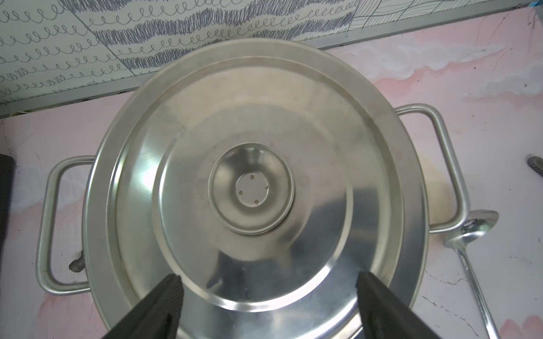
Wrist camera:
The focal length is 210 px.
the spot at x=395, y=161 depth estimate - 17.0 cm
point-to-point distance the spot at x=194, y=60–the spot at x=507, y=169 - 47.2 cm
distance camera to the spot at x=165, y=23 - 31.0 cm
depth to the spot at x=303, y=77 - 17.9 cm
